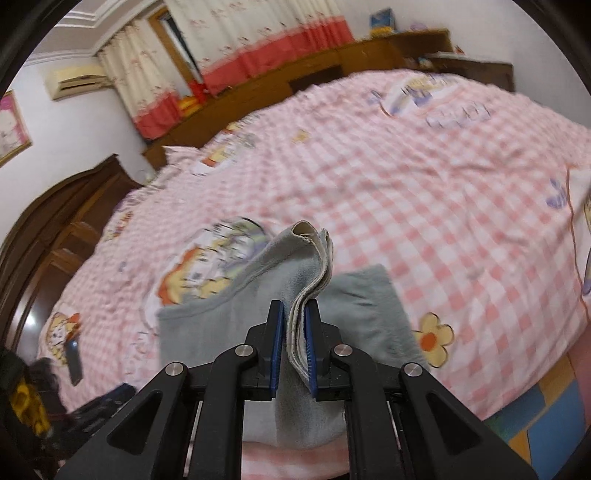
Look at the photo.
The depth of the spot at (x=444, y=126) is 32.5 cm.
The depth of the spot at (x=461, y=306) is 17.2 cm.
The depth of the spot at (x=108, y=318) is 47.3 cm.
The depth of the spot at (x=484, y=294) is 17.1 cm.
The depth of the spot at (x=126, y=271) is 55.8 cm.
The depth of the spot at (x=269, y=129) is 68.8 cm.
